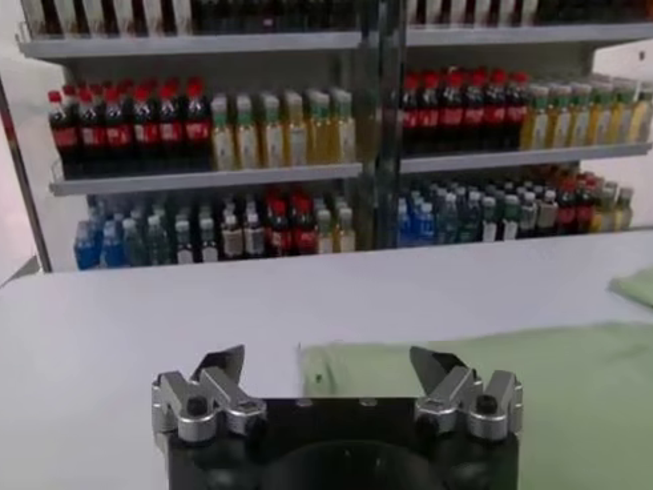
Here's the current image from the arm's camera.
The depth at the point at (254, 227) is 1.31 m.
Of the two, the point at (541, 105) and the point at (176, 338), the one nearest the camera is the point at (176, 338).
The point at (103, 61) lies at roughly 1.31 m from the camera.
The camera sees the point at (346, 27) at a depth of 1.23 m.
From the lens, the point at (128, 293) is about 0.46 m away.
distance from the point at (346, 27) to the point at (103, 61) is roughly 0.75 m
